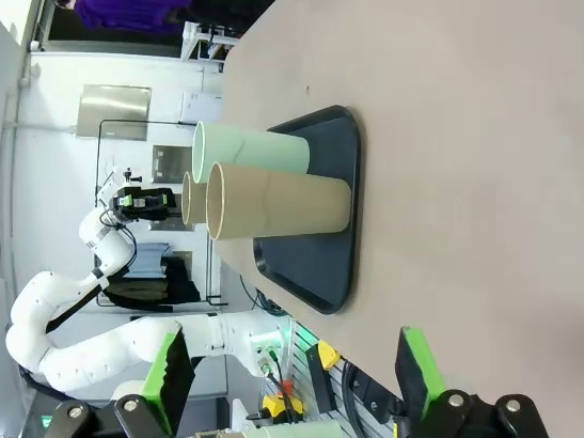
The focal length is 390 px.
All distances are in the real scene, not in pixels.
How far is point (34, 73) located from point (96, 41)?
0.813m

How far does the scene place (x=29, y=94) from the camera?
11.464 feet

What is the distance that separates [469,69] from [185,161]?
4110mm

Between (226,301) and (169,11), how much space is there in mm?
3124

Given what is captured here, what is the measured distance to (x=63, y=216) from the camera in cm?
370.7

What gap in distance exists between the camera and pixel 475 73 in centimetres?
28.4

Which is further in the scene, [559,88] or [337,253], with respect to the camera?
[337,253]

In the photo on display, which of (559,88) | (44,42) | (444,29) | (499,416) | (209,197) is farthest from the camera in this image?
(44,42)

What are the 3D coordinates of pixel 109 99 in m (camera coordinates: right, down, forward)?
(-1.986, -1.319, 3.787)

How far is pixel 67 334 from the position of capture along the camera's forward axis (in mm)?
3754

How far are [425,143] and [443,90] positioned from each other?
0.053 meters

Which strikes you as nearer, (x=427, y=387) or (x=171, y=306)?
(x=427, y=387)

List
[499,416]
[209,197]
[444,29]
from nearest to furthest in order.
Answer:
[499,416] < [444,29] < [209,197]

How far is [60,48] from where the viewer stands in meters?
3.632

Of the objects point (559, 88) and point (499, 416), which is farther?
point (559, 88)

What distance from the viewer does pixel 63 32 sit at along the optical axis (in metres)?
3.642

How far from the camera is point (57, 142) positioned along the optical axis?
364.4 cm

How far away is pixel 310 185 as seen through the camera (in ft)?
1.413

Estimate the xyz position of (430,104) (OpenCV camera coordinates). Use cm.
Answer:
(12.9, -10.8, 33.5)

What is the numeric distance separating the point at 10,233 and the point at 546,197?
4.591 m

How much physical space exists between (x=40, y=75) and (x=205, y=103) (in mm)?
2000

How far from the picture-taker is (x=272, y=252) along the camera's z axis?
0.676 metres

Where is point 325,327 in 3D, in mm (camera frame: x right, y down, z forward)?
(45, 146, 507)
